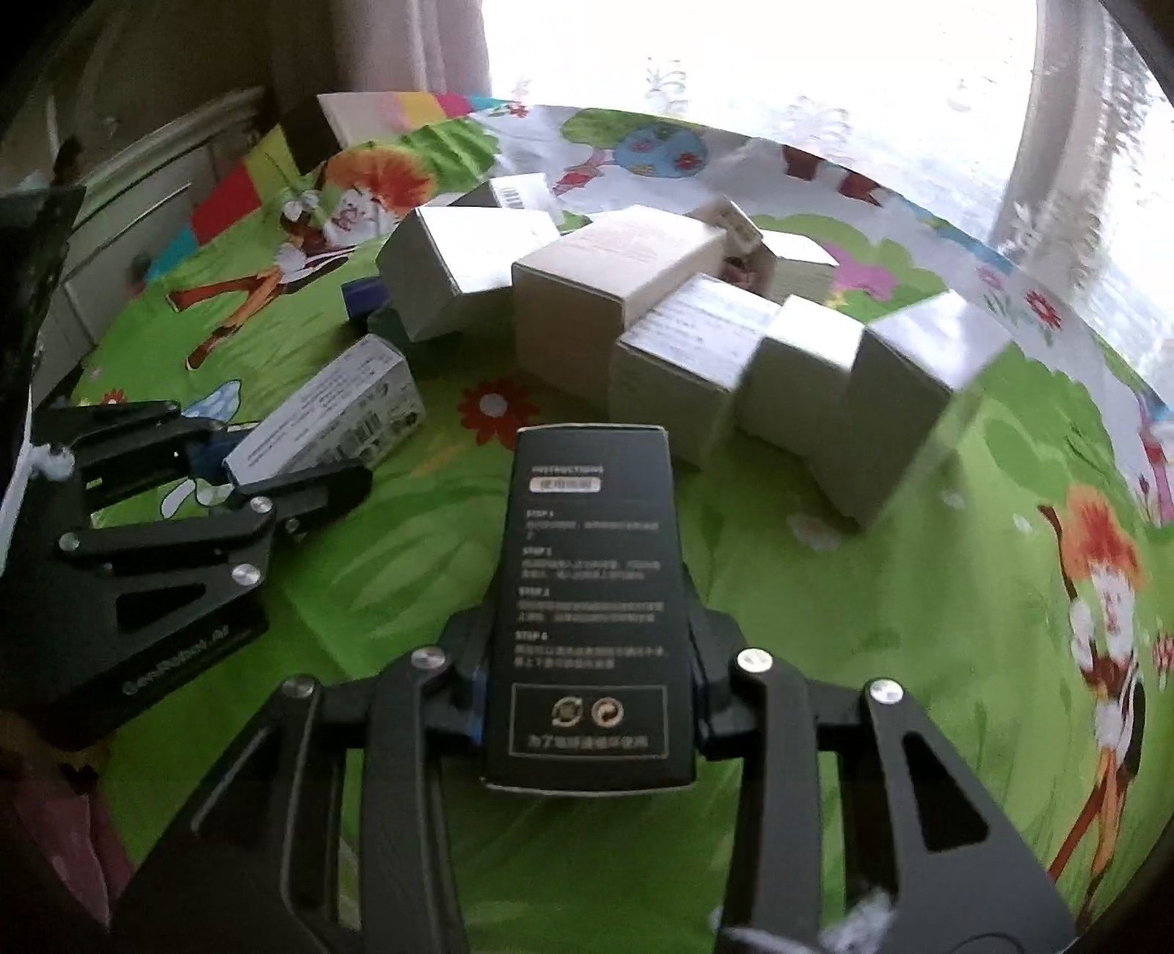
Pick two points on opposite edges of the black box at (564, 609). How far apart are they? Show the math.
Actual span ≈ 3.7 cm
Edges: (497, 609), (685, 609)
Span in the image = 685 − 497 = 188 px
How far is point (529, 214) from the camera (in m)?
0.188
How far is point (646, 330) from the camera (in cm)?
14.6
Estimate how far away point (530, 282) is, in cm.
15.6
